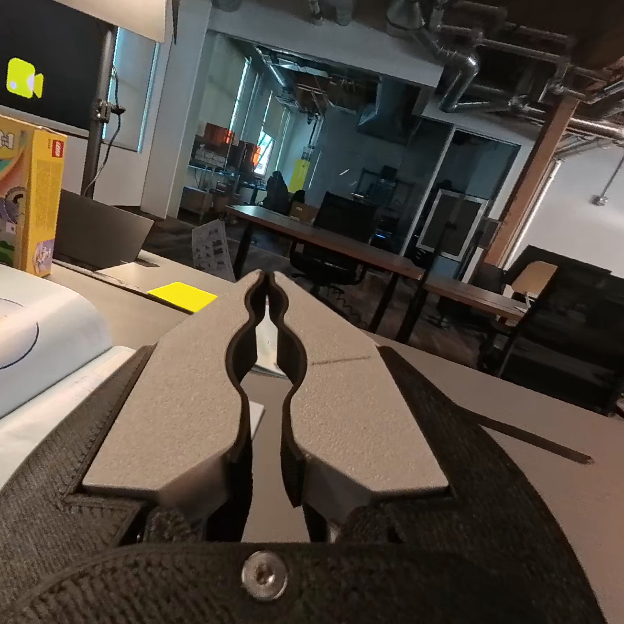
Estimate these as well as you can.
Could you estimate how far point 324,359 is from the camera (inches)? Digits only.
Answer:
3.7
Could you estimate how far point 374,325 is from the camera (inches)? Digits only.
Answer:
104.6
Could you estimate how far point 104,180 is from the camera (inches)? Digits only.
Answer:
170.3
